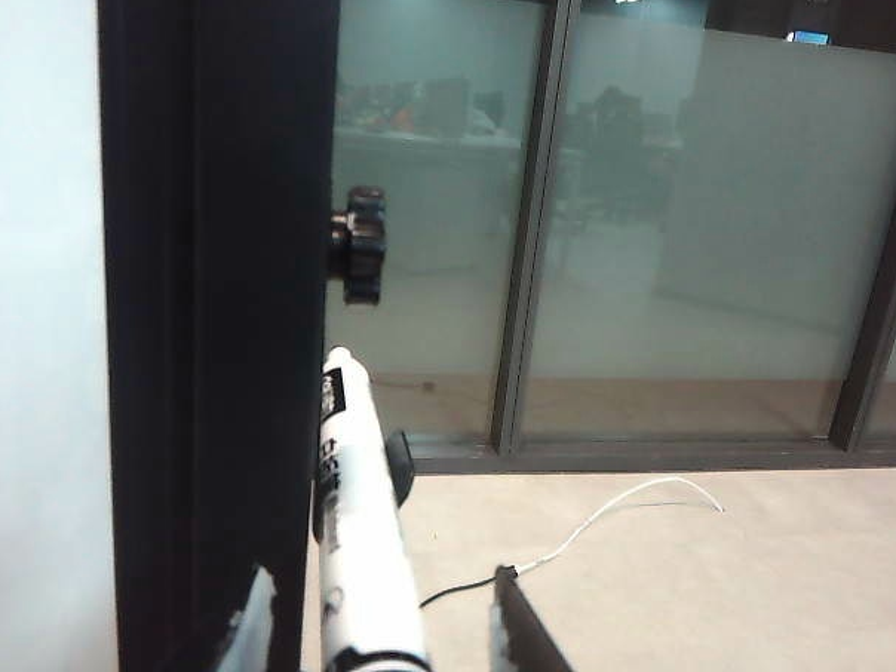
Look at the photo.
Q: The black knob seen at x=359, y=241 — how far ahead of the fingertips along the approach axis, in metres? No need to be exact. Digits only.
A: 0.04
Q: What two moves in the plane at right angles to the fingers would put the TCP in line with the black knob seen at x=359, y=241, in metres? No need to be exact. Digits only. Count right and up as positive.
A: [-0.01, 0.03]
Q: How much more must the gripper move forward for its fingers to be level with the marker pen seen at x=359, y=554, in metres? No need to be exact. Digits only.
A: 0.01
